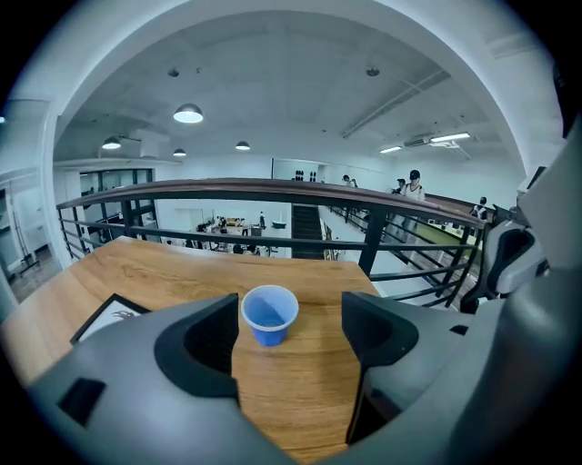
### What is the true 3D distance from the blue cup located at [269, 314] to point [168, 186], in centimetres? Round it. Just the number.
61

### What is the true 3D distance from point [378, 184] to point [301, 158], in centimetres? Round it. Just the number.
383

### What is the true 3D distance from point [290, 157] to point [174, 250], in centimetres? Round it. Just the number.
547

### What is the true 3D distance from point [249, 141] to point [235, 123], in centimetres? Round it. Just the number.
85

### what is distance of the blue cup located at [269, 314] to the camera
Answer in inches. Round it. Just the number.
8

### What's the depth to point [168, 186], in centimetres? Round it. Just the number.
44

